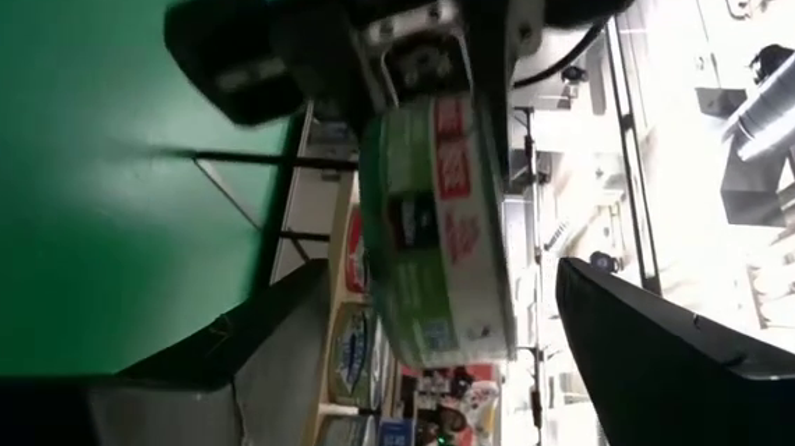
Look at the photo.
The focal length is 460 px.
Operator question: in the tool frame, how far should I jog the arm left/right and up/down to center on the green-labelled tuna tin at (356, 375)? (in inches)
2.1 to the left and 7.2 down

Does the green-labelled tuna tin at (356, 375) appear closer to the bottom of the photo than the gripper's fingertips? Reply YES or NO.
YES

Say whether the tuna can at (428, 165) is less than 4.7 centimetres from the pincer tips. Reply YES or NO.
YES

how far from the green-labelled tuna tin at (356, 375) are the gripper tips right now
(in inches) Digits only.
10.2

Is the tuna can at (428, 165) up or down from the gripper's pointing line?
up

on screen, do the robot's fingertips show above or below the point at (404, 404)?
above

